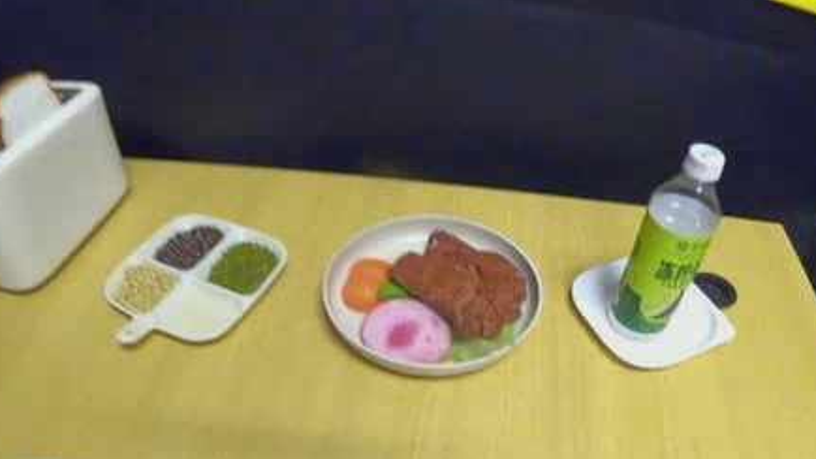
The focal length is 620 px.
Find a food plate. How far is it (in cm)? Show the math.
Pixel: (401, 234)
Opposite edges: (322, 296), (542, 296)
Apparent size = 542 - 322 = 220 px
Real size ≈ 20.8 cm
Distance from the camera = focal length × real size / apparent size = 620 × 20.8 / 220 = 58.6 cm
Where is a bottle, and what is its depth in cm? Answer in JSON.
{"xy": [687, 209], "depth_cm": 43.9}
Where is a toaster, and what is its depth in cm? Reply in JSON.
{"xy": [25, 196], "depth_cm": 51.8}
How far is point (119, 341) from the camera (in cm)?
51.2
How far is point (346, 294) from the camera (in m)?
0.583
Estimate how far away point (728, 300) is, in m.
0.597
